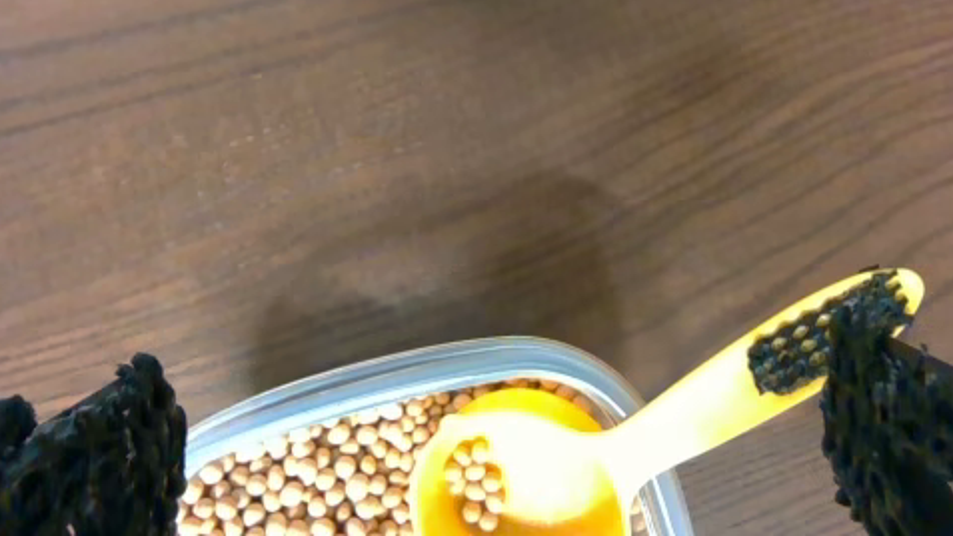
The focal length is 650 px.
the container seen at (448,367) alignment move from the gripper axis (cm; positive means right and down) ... -1, 6
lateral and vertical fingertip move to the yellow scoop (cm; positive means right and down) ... 3, 8
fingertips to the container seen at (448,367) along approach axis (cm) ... 7
